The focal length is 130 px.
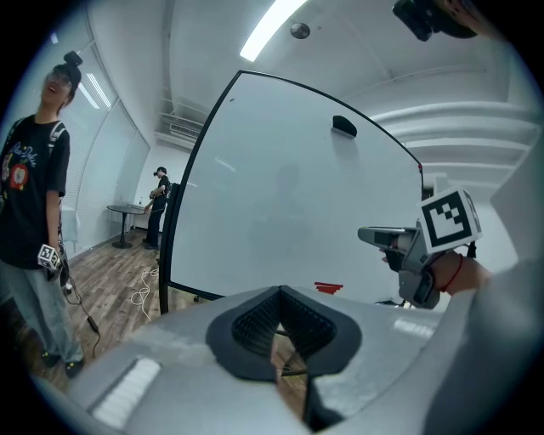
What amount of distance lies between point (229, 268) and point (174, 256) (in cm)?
18.0

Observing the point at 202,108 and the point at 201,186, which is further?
the point at 202,108

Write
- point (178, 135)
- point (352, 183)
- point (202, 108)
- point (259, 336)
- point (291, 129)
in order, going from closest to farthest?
point (259, 336)
point (291, 129)
point (352, 183)
point (202, 108)
point (178, 135)

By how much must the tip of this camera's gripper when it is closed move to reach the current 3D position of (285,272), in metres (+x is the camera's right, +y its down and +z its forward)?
(0.026, 0.116, 0.279)

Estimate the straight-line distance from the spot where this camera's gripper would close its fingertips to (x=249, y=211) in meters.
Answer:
0.29

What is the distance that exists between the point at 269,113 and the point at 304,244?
47.7cm

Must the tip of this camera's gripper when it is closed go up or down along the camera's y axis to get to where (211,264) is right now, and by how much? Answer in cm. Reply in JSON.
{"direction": "down", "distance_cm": 8.4}

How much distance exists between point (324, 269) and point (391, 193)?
1.578 feet

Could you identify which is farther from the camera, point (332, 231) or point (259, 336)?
point (332, 231)

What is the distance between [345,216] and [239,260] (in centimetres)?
38.8

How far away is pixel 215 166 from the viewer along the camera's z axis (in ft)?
1.17

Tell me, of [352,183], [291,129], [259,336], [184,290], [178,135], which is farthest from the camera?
[178,135]

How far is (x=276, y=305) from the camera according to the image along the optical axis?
3.72 inches

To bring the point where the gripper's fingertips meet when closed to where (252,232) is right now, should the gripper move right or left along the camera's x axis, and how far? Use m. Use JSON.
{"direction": "left", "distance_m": 0.075}

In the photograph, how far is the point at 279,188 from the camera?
1.272ft

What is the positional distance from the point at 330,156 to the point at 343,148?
8.6 centimetres

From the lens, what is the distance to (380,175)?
1.506 feet

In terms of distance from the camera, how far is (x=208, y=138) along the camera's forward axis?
1.156 ft

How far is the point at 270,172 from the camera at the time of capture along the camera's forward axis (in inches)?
15.11

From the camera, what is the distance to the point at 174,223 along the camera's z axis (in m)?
0.33

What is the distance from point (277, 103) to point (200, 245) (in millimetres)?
575

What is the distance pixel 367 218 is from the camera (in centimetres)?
44.2

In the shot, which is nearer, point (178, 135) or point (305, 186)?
point (305, 186)

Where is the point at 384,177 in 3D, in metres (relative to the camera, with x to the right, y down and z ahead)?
(0.501, -0.189, 0.464)

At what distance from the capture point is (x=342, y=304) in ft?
0.23

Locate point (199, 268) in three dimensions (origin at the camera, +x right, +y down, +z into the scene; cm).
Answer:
(-23.1, 15.0, 34.8)

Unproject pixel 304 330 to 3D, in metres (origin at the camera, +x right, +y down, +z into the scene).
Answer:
(0.020, 0.076, 0.069)
